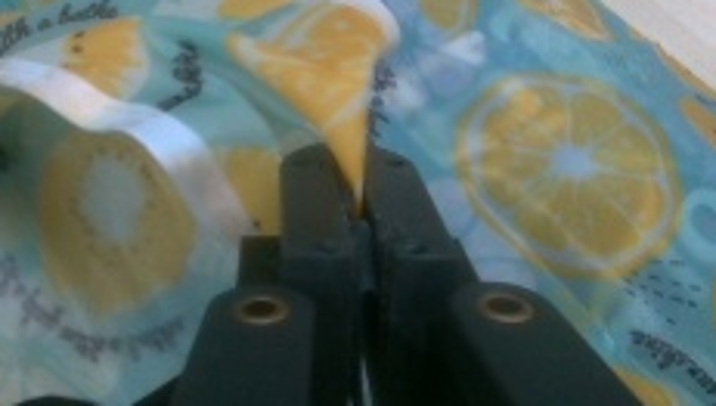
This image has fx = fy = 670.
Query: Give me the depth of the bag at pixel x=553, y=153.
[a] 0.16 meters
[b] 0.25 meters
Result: [a]
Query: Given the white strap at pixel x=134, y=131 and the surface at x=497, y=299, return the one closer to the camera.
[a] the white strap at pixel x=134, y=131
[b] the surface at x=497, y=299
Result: [b]
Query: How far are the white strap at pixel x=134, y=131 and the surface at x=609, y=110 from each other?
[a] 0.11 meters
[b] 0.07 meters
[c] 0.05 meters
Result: [a]
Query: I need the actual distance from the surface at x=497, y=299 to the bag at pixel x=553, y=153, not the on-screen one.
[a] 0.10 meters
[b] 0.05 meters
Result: [a]
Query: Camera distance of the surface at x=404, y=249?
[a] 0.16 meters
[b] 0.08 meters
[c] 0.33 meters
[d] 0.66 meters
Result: [b]
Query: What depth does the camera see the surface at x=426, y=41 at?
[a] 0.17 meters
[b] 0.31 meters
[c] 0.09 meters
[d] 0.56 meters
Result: [a]
